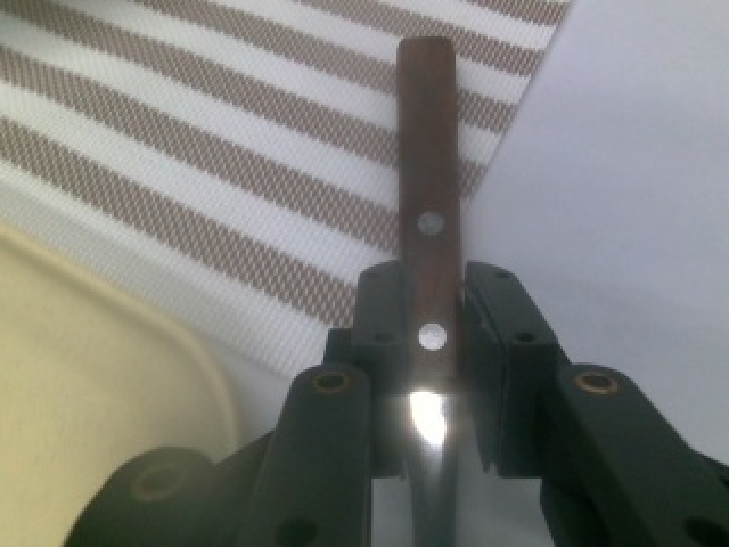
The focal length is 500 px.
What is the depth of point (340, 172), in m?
0.131
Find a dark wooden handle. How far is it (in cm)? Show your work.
Location: (424, 55)
Edge pixels: (399, 213), (458, 211)
Apparent size = sqrt((458 - 399)^2 + (213 - 211)^2) = 59 px
True size: about 1.1 cm
Depth = focal length * true size / apparent size = 500 * 1.1 / 59 = 9.3 cm
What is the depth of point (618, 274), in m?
0.115
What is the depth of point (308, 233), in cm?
12.4
